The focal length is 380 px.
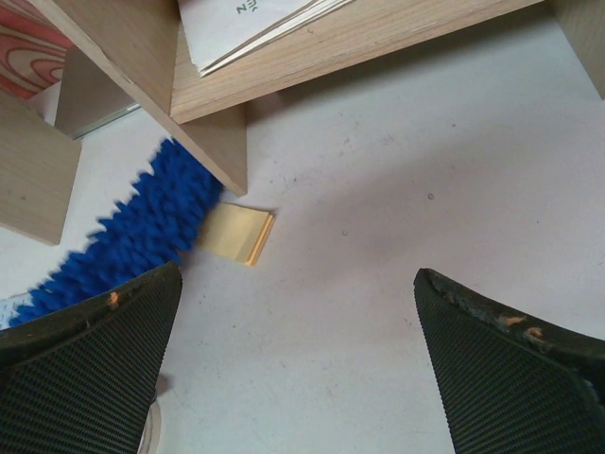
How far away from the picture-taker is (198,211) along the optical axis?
34.2 centimetres

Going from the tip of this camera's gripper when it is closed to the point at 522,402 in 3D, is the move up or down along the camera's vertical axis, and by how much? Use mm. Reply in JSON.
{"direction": "down", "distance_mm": 19}

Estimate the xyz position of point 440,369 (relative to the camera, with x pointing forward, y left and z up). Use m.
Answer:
(0.124, -0.046, -0.046)

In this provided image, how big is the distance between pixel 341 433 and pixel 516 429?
0.21 meters

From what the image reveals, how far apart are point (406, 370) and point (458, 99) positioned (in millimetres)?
238

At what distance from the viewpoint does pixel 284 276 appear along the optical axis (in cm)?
32.7

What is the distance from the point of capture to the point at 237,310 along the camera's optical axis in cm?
33.0

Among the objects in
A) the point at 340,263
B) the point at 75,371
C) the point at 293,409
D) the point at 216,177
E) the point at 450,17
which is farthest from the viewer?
the point at 216,177

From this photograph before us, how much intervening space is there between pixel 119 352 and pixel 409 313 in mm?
223

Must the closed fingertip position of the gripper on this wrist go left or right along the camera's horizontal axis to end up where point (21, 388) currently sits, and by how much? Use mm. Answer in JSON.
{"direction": "left", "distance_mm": 48}

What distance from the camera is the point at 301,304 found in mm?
312

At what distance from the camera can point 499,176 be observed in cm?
29.6

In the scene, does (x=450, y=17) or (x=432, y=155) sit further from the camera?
(x=432, y=155)

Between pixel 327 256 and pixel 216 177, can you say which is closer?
pixel 327 256

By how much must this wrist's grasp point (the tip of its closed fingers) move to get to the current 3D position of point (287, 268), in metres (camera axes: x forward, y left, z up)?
(0.180, 0.010, -0.015)

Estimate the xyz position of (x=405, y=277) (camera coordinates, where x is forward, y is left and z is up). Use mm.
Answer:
(291, -81, -36)

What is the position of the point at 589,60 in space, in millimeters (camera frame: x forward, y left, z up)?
(298, -231, 137)

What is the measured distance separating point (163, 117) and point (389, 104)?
21.0cm

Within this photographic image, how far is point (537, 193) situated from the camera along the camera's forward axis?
28.1 centimetres

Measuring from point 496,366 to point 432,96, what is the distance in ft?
1.02

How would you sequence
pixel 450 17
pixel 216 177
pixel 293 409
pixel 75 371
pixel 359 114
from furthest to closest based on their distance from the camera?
1. pixel 359 114
2. pixel 216 177
3. pixel 293 409
4. pixel 450 17
5. pixel 75 371

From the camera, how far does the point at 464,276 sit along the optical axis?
27.7 cm

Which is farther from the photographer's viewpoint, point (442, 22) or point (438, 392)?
point (438, 392)

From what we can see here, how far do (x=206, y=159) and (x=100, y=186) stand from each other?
0.22 metres

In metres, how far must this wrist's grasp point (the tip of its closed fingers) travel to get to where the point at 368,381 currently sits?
0.16

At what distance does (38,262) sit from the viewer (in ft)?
1.47

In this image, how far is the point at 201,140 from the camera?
0.31 meters
